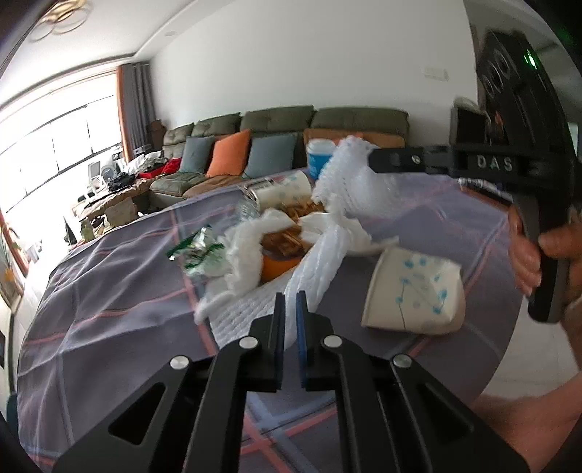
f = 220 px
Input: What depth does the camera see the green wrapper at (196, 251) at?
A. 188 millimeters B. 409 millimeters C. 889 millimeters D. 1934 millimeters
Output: A.
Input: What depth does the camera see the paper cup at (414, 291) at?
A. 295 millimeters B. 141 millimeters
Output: B.
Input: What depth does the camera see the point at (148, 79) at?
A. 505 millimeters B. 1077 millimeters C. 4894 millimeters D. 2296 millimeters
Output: D.
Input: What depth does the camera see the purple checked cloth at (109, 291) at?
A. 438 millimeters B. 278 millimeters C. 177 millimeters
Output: C.
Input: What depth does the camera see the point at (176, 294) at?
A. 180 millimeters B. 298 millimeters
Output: A.
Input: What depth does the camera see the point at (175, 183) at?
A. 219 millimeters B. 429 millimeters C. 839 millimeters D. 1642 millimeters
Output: D.
